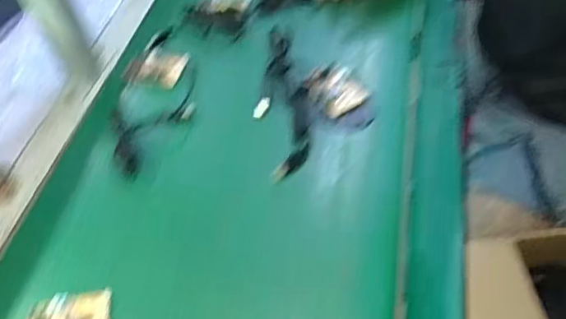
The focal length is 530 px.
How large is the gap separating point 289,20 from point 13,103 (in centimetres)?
40.2

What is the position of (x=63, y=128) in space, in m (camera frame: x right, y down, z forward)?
(-0.279, -0.039, 0.672)

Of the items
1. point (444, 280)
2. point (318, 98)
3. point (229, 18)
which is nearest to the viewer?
point (444, 280)

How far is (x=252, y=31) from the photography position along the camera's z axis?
0.776 metres

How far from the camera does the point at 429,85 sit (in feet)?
2.201

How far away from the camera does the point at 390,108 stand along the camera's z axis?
64.5 centimetres

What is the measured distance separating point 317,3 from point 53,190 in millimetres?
461

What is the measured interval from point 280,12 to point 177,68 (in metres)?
0.184

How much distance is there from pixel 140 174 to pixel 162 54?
21.9 centimetres

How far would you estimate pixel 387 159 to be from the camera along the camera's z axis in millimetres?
597

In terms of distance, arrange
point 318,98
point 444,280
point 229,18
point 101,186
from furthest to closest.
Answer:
point 229,18 → point 318,98 → point 101,186 → point 444,280

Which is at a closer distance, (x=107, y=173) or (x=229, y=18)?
(x=107, y=173)

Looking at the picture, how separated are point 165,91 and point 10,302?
31.2cm

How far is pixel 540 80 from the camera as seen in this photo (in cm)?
79.5

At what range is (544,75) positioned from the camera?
78.8cm

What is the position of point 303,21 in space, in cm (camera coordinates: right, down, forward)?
(3.0, -20.4, 78.3)

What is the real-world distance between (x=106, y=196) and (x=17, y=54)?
32.8 cm

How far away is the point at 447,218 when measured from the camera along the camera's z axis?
0.527m

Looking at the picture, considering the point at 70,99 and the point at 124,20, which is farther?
the point at 124,20

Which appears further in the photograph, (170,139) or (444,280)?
(170,139)

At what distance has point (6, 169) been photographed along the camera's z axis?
2.062ft

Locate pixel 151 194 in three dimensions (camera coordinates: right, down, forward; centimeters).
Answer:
(-14.5, 3.9, 58.5)

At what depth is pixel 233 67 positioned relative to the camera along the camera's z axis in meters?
0.730
